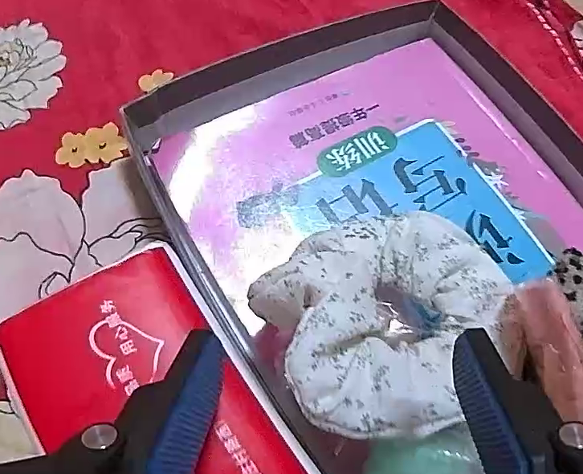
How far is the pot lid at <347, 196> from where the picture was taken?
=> I can't find the pot lid in this picture.
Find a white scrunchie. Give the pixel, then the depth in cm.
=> <388, 317>, 17.1cm
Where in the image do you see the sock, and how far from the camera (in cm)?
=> The camera can't see the sock from here.
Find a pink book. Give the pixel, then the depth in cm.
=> <348, 124>, 28.1cm
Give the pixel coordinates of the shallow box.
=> <155, 124>
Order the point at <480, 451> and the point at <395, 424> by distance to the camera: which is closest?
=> The point at <480, 451>
